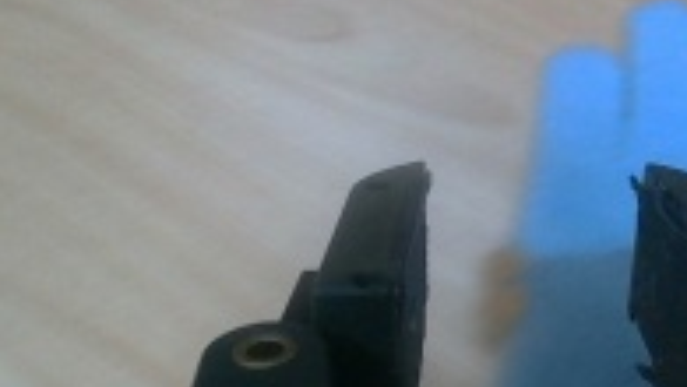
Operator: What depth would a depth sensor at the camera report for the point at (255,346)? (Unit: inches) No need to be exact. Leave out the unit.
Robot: 3
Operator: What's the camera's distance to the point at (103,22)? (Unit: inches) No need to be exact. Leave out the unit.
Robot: 9
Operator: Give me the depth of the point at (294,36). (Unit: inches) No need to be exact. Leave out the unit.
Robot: 8
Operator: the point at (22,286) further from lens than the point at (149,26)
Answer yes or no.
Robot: no
